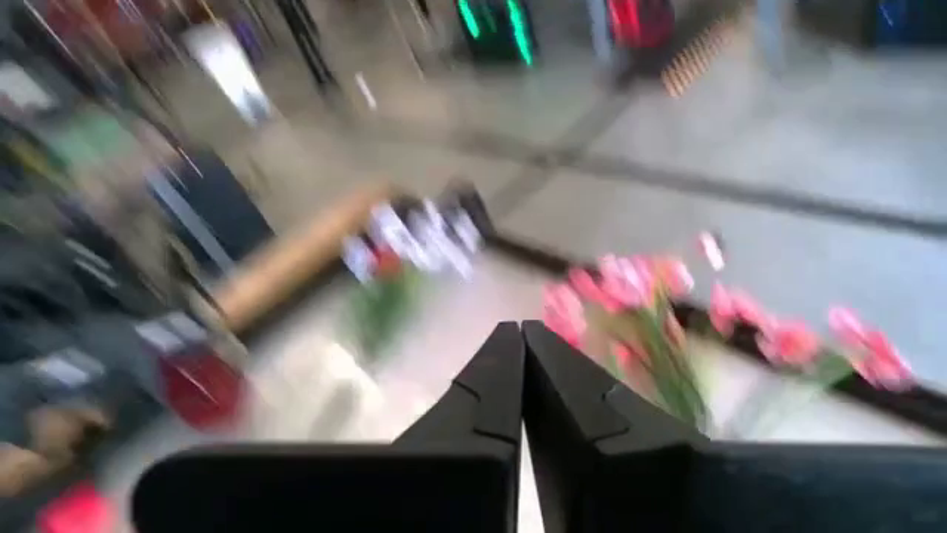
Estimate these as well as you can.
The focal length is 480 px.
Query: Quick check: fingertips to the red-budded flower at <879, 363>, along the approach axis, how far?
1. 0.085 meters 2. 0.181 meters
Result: 2.
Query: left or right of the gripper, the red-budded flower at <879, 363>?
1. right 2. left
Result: 1.
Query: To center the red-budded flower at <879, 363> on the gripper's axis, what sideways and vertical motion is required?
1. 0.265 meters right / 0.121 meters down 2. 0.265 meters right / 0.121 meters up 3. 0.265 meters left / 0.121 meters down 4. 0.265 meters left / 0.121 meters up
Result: 1.
